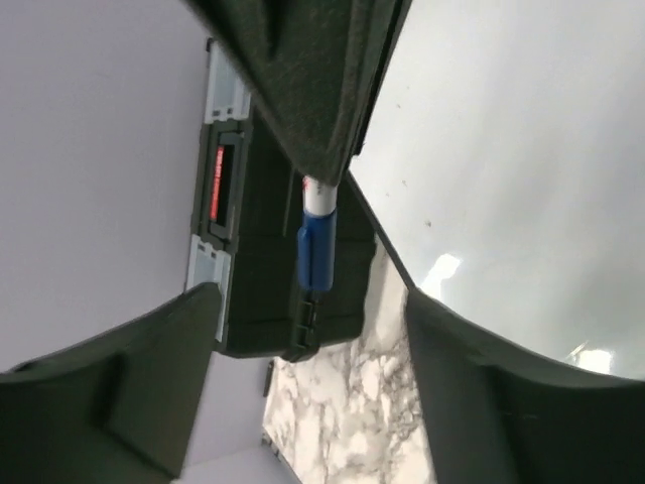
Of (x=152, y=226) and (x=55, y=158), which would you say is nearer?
(x=55, y=158)

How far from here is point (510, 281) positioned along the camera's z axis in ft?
0.815

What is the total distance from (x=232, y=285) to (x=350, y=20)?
387mm

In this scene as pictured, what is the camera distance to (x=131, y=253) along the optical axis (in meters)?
0.578

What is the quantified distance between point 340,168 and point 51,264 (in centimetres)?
56.2

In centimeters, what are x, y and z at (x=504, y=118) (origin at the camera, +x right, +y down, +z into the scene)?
(13.4, -9.6, 29.2)

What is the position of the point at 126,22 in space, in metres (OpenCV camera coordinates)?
(-0.251, -0.283, 0.493)

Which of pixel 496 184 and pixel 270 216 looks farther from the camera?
pixel 270 216

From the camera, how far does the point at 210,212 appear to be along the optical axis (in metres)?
0.500

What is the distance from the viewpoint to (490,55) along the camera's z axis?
0.301 metres

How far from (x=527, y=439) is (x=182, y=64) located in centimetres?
60.4

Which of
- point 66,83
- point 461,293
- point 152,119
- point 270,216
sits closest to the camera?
point 461,293

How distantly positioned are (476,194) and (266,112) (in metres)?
0.230

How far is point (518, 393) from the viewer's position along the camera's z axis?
0.201 ft

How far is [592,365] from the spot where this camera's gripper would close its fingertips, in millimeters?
166

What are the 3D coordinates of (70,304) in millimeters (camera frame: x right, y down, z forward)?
(-360, 81, 551)

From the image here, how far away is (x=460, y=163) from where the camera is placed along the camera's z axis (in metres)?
0.301

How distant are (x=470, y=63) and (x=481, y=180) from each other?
96 millimetres

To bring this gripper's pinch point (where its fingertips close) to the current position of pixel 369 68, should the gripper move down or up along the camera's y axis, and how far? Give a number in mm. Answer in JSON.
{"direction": "up", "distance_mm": 56}

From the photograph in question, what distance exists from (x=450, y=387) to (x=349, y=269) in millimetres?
425

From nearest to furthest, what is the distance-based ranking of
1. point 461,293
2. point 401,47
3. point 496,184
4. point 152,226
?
point 461,293 < point 496,184 < point 401,47 < point 152,226

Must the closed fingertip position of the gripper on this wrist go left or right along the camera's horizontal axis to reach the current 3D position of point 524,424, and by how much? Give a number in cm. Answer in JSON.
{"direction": "right", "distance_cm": 3.7}

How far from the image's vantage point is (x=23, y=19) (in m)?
0.441

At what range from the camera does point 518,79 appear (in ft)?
0.955

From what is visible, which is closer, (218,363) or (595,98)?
(595,98)

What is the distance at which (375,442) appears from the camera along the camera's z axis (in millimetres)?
538

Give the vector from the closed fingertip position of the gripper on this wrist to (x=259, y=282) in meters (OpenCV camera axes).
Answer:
(-0.069, 0.022, 0.301)
